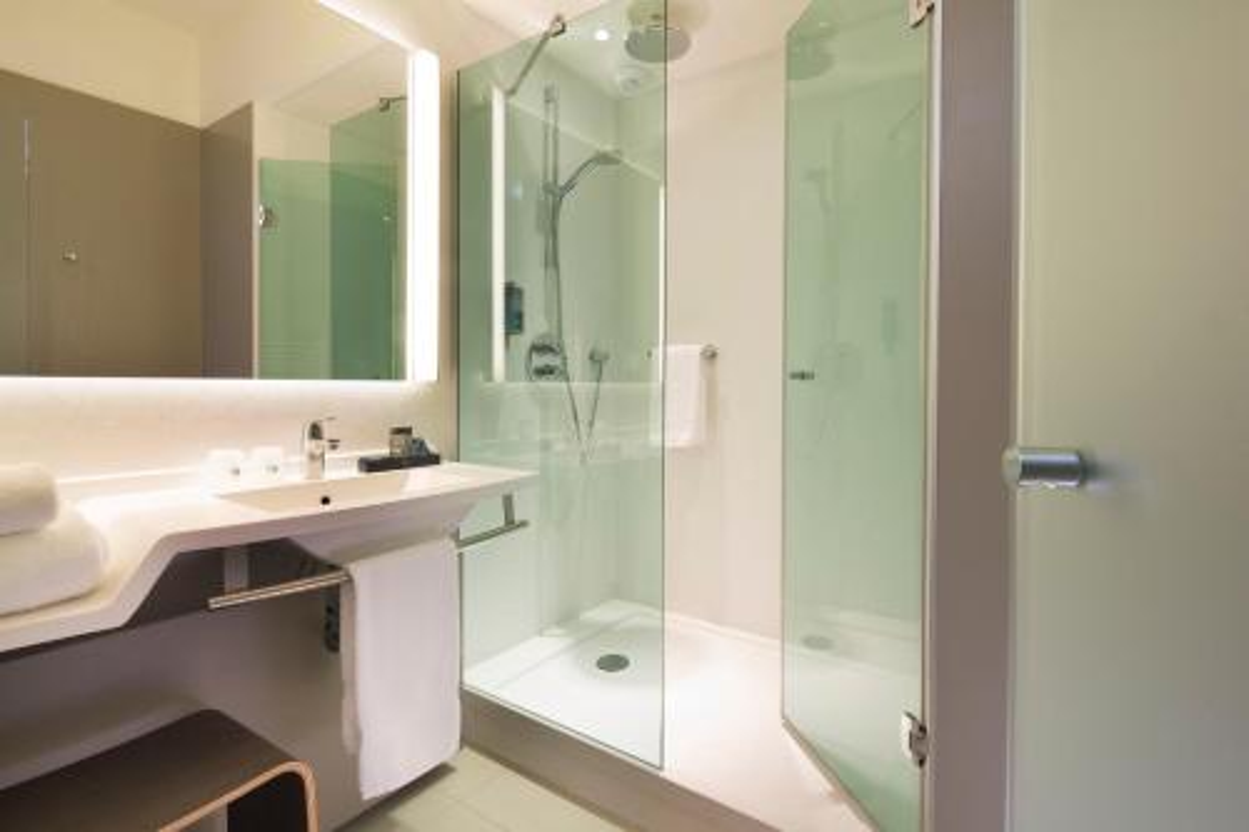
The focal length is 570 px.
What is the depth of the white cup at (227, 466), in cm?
128.6
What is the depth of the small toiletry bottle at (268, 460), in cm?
134.7
